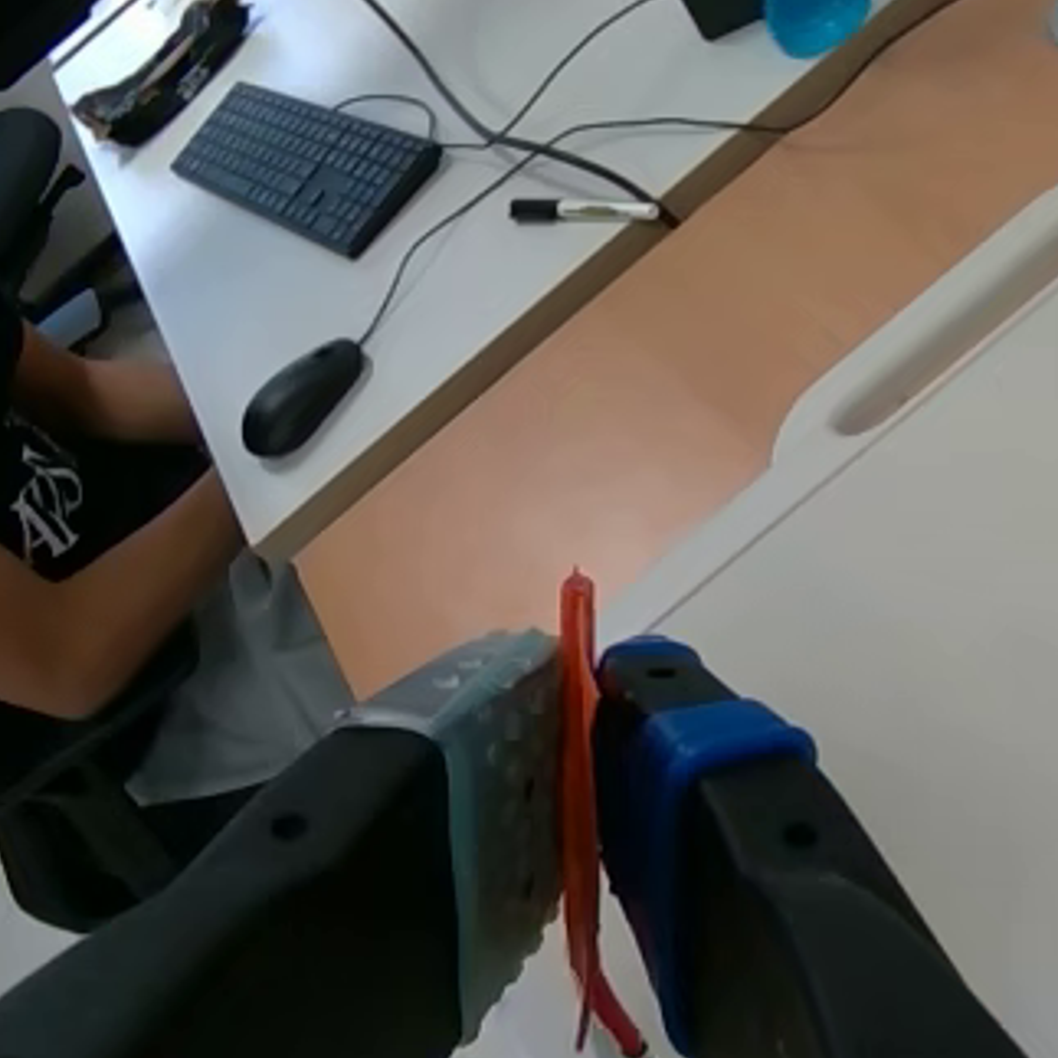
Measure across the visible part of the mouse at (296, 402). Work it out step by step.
Actual size ≈ 10.4 cm
Edge pixels: (249, 449), (356, 343)
Size in the image = √((356 − 249)² + (449 − 343)²) = 151 px
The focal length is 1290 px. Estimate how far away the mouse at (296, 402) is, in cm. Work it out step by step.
Depth = focal length × actual size / size in the image = 1290 × 10.4 / 151 = 88.8 cm
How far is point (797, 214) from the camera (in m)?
0.771
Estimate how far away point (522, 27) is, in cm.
105.1
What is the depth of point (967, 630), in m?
0.304
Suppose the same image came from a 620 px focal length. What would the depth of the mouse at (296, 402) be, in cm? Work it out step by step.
Depth = focal length × actual size / size in the image = 620 × 10.4 / 151 = 42.7 cm
